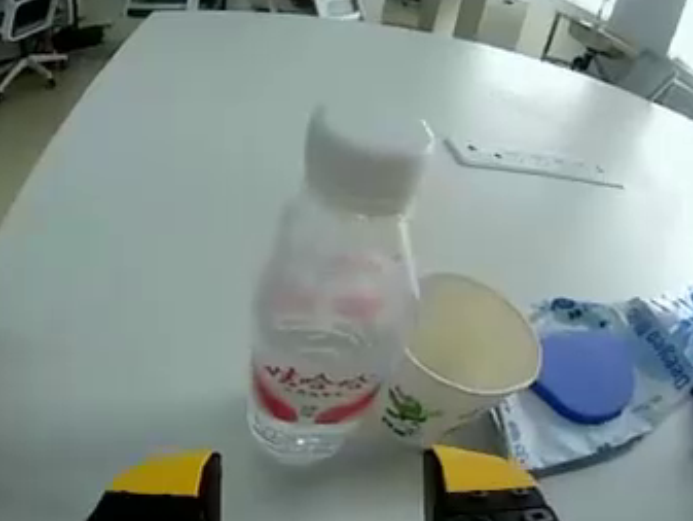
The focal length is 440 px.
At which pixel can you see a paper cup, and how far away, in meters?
(457, 359), 0.215 meters

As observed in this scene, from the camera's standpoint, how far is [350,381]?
0.443 feet

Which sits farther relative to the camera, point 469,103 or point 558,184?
point 469,103

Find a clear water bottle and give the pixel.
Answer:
(332, 297)

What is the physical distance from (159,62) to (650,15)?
121.55 inches

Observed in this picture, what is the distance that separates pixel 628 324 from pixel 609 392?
8.5 centimetres

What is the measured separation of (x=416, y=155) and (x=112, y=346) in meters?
0.217

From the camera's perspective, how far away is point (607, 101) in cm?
89.5

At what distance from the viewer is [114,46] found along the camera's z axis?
252.7 cm

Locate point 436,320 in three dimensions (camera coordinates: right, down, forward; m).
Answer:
(0.045, 0.029, 0.210)

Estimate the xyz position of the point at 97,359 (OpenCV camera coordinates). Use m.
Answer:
(-0.145, 0.058, 0.219)

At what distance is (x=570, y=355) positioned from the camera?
0.903 feet

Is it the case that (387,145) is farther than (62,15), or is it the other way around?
(62,15)

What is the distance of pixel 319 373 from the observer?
0.428ft

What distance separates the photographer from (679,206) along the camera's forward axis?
0.552 metres

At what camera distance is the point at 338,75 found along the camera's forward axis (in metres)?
0.588

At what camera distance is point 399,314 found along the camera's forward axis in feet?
0.413

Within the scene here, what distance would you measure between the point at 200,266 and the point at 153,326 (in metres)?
0.058

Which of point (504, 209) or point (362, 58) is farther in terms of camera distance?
point (362, 58)
